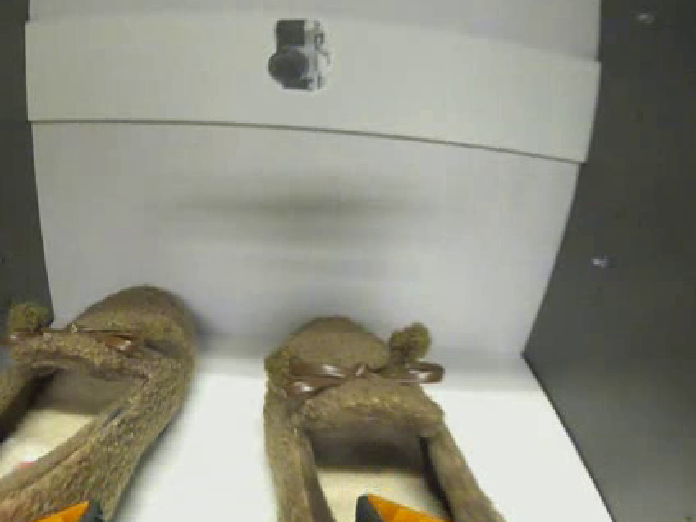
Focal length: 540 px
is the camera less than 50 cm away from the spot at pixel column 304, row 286 yes
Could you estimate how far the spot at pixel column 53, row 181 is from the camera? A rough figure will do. ~29 cm
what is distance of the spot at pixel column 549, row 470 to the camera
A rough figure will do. ~26 cm
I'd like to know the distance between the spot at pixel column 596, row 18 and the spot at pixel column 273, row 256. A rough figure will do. ~27 cm
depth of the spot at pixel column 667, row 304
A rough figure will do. ~21 cm
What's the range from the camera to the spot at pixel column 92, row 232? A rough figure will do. ~31 cm
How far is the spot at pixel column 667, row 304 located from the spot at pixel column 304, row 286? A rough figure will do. ~21 cm
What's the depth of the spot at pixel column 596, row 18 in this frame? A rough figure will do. ~27 cm
